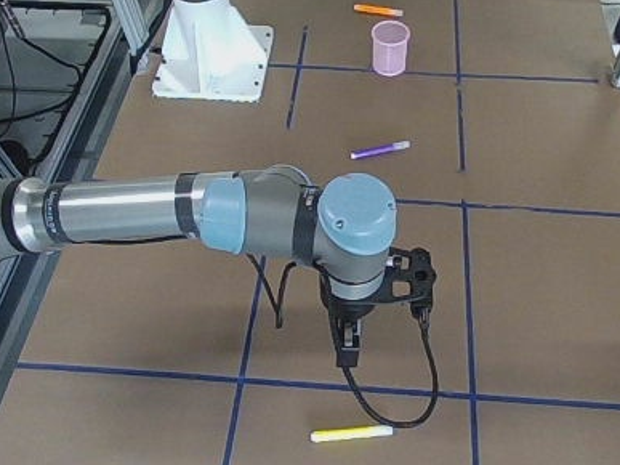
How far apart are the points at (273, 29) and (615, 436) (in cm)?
121.4
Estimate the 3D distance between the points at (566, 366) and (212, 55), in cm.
101.5
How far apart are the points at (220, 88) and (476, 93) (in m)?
0.618
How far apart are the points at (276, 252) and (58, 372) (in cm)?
66.7
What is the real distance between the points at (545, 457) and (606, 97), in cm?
87.6
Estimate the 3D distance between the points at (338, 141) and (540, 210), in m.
0.465
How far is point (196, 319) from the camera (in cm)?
109.0
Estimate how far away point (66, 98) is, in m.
2.442
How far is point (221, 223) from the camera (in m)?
0.578
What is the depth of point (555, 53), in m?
1.515
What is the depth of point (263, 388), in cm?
101.5
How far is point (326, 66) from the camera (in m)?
1.487
